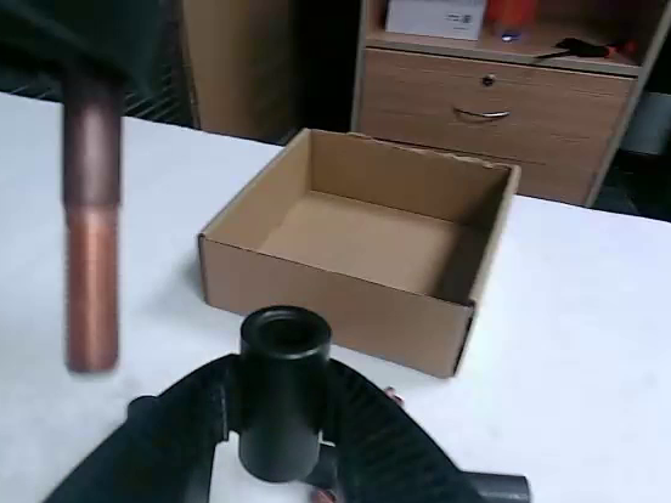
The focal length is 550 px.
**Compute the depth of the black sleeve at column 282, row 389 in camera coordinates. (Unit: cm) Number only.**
12.1

